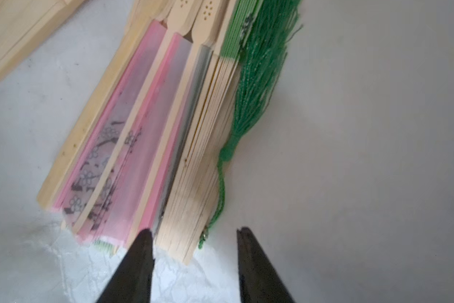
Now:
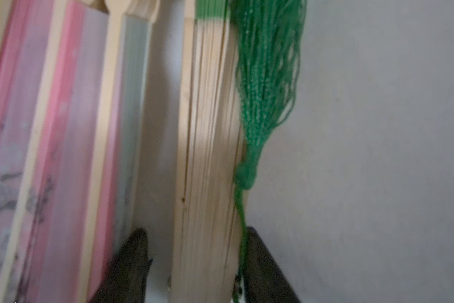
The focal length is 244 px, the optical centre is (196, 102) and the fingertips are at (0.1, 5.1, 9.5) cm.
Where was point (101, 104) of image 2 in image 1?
[178, 91]
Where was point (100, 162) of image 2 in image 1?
[171, 124]
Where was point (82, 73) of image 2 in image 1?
[171, 72]
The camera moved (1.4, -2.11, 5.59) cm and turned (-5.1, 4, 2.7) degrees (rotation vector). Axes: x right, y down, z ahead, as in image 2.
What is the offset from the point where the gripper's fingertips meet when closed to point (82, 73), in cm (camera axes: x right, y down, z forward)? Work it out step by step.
Match in image 1: (171, 72)
Lens distortion: small
Without the rotation = (171, 72) rotated by (5.1, -4, -2.7) degrees = (151, 51)
Disparity in x = 151 - 82 = 69 px
Pixels from centre = 151 - 196 = -45 px
Depth = (focal length * move right - pixels from centre * move ahead) / disparity = (244 * 1.4 - (-45) * 5.59) / 69 = (341.6 - (-251.55)) / 69 = 593.15 / 69 = 8.6 cm
Right of the camera = (x - centre x) * depth / focal length = (82 - 196) * 8.6 / 244 = -4.0 cm
Down from the camera = (y - centre y) * depth / focal length = (73 - 102) * 8.6 / 244 = -1.0 cm
Offset = (right, down, depth) - fingertips = (-4.0, -1.0, 8.6) - (0.1, 5.1, 9.5) = (-4.1, -6.1, -0.9) cm
Would the fingertips close on that exact spot? no
